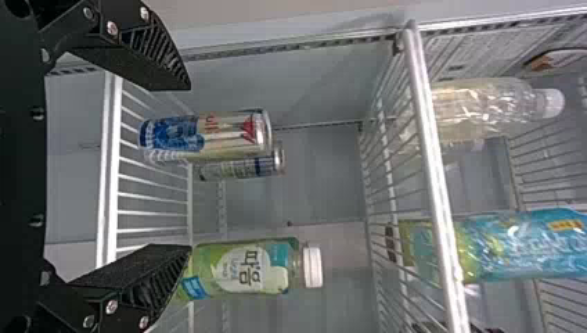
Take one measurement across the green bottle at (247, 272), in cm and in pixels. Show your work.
Real size: about 5.1 cm
Opposite edges: (246, 242), (249, 293)
Size in the image = sqrt((249 - 246)^2 + (293 - 242)^2) = 51 px
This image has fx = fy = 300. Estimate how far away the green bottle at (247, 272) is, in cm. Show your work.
Depth = focal length * real size / size in the image = 300 * 5.1 / 51 = 30.0 cm
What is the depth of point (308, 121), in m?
0.565
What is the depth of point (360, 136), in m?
0.576
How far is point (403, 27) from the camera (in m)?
0.279
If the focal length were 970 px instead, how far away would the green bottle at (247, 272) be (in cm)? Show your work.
Depth = focal length * real size / size in the image = 970 * 5.1 / 51 = 97.0 cm
